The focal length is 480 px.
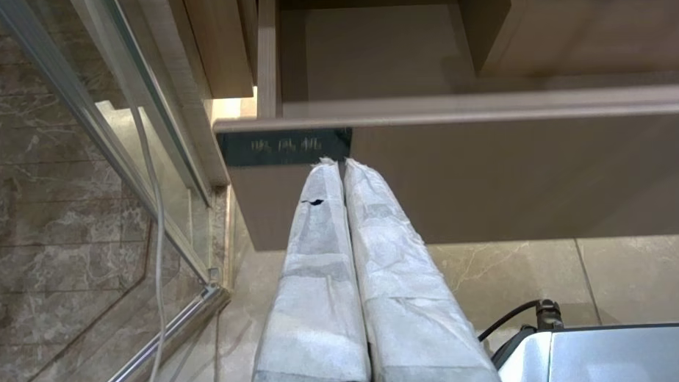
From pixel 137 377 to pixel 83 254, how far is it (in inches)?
8.06

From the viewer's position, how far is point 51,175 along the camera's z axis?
0.728 m

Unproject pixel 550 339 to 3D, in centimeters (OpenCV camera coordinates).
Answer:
(20.4, 14.6, 47.6)

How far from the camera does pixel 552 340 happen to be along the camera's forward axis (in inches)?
18.76

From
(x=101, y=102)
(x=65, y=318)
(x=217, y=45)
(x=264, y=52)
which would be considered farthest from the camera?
(x=65, y=318)

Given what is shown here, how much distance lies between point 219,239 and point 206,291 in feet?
0.271

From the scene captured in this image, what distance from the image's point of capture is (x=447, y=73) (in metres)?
0.563

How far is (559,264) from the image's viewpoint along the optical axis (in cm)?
72.7

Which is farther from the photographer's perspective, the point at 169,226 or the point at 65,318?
the point at 65,318

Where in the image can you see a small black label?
(284, 146)

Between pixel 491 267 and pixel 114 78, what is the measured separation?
575 mm

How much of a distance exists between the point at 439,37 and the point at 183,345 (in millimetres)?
532

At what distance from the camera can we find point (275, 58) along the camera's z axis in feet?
1.499

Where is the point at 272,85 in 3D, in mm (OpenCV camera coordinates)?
(-64, -98, 442)

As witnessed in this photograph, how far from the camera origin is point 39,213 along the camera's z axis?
0.695 m

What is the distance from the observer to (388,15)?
0.617 metres

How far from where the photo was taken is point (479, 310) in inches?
27.07

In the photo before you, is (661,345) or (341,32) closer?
(661,345)
